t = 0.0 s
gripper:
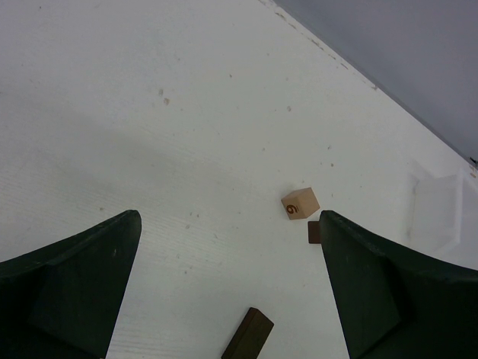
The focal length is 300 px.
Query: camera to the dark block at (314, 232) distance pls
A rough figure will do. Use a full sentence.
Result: From where the picture was taken, the dark block at (314, 232) is about 398 mm away.
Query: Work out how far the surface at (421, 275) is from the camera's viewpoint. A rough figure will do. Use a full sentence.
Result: The z-distance from the camera to the surface at (421, 275) is 66 mm.
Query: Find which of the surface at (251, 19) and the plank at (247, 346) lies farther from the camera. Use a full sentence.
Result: In terms of distance to the camera, between the surface at (251, 19) and the plank at (247, 346) the larger belongs to the surface at (251, 19).
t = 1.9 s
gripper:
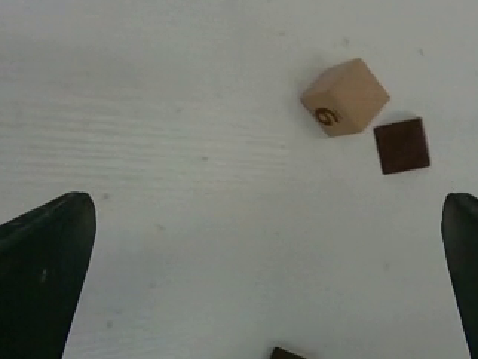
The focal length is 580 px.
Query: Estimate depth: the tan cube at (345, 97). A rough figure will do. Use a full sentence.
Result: In this image, the depth of the tan cube at (345, 97) is roughly 302 mm.
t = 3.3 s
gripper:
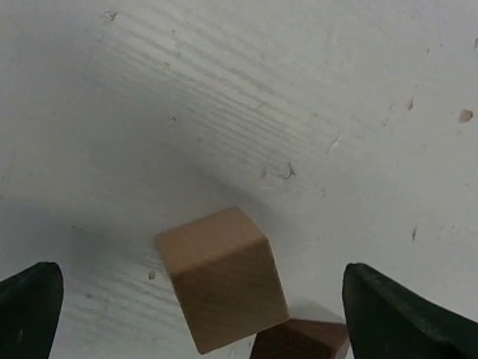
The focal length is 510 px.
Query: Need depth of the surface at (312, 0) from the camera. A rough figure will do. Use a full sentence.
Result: The distance from the camera to the surface at (312, 0) is 166 mm.
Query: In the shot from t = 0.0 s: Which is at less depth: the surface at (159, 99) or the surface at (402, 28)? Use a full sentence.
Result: Of the surface at (159, 99) and the surface at (402, 28), the lower depth value goes to the surface at (159, 99).
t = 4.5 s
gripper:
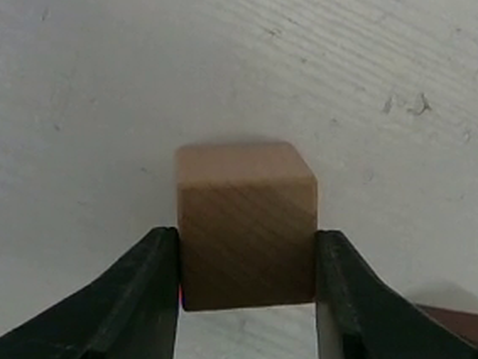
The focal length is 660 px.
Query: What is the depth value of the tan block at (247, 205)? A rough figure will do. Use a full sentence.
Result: Along the camera's viewing axis, the tan block at (247, 205) is 135 mm out.
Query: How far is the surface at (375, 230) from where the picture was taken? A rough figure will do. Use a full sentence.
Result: Looking through the camera, the surface at (375, 230) is about 181 mm away.
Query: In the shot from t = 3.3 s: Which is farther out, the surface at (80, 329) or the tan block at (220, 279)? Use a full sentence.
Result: Looking at the surface at (80, 329) and the tan block at (220, 279), the one further back is the surface at (80, 329).
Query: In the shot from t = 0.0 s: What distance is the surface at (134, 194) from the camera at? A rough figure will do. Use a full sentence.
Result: The estimated depth of the surface at (134, 194) from the camera is 287 mm.
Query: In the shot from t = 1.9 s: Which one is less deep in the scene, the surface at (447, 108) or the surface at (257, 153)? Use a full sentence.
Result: Between the surface at (447, 108) and the surface at (257, 153), the lens is nearest to the surface at (257, 153).
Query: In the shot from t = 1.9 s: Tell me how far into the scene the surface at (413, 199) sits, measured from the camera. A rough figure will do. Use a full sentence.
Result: Measured from the camera, the surface at (413, 199) is 353 mm away.
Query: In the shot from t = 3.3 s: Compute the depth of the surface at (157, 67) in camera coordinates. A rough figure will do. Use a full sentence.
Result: The range from the camera to the surface at (157, 67) is 157 mm.
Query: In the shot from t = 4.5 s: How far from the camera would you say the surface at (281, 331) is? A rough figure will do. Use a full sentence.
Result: The estimated depth of the surface at (281, 331) from the camera is 187 mm.
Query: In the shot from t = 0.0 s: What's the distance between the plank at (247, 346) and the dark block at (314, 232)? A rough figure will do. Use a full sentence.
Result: The distance from the plank at (247, 346) to the dark block at (314, 232) is 167 mm.
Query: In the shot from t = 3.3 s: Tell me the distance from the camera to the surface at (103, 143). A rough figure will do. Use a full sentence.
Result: Measured from the camera, the surface at (103, 143) is 158 mm away.
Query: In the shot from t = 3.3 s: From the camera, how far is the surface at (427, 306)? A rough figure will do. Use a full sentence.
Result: In camera coordinates, the surface at (427, 306) has a depth of 106 mm.
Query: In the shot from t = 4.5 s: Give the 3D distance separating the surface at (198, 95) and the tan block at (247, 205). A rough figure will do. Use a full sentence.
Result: The actual distance between the surface at (198, 95) and the tan block at (247, 205) is close to 42 mm.
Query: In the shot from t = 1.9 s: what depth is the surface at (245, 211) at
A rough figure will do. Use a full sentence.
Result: By my estimate, the surface at (245, 211) is 307 mm from the camera.
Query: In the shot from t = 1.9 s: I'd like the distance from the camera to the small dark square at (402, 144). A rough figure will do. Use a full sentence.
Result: From where the picture was taken, the small dark square at (402, 144) is about 345 mm away.
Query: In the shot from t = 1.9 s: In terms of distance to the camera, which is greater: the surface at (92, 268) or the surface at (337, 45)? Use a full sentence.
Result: Out of the surface at (92, 268) and the surface at (337, 45), the one further from the camera is the surface at (337, 45).
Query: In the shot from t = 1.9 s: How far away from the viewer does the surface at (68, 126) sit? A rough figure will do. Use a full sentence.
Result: The surface at (68, 126) sits 272 mm from the camera.
